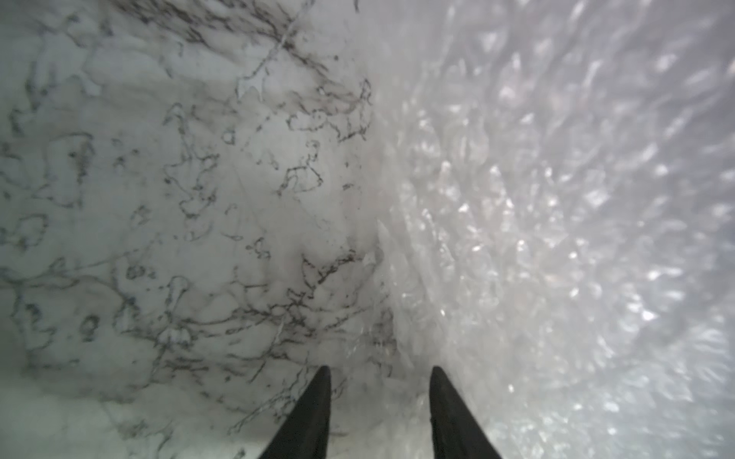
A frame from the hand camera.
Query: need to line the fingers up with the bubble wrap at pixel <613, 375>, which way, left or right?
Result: right
